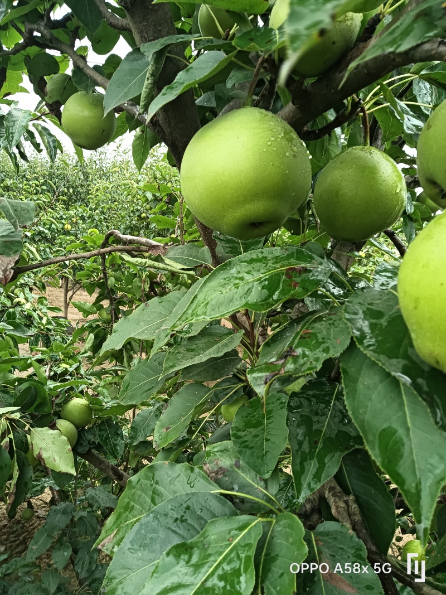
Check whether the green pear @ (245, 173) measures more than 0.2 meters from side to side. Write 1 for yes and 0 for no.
0
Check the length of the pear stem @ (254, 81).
0.036 meters
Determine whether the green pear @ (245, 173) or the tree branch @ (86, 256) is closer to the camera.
the green pear
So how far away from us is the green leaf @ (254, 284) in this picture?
0.321 meters
